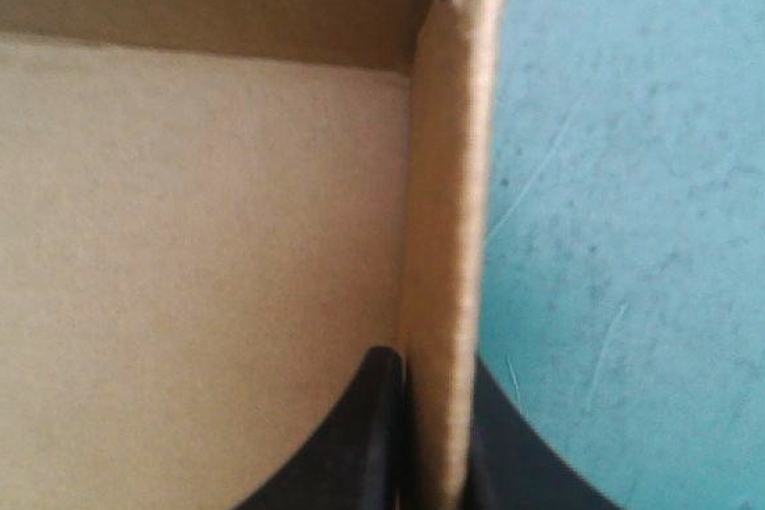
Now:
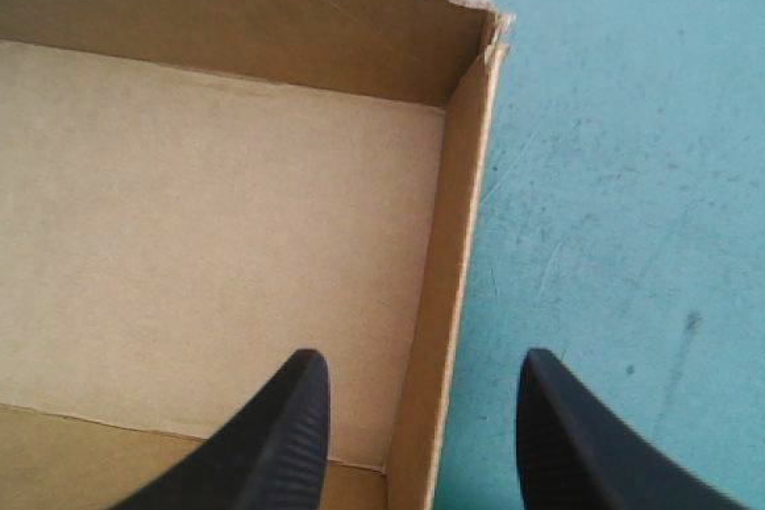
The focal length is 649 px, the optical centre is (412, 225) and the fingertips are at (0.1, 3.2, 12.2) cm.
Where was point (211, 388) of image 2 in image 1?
out of view
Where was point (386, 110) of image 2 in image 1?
[300, 81]
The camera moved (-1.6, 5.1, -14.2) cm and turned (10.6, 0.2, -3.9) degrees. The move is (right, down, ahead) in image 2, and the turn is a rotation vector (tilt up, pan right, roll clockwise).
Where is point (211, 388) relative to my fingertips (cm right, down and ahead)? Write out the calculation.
Match in image 1: out of view, so can't triangulate
Depth ~ 28.8 cm
Right of the camera = (x - centre x) * depth / focal length = (211 - 412) * 28.8 / 649 = -8.9 cm
Down from the camera = (y - centre y) * depth / focal length = (388 - 225) * 28.8 / 649 = 7.2 cm
Offset = (right, down, depth) - fingertips = (-8.9, 7.2, 28.8) - (0.1, 3.2, 12.2) = (-9.0, 4.0, 16.6) cm
Would closing now pinch that exact spot? no
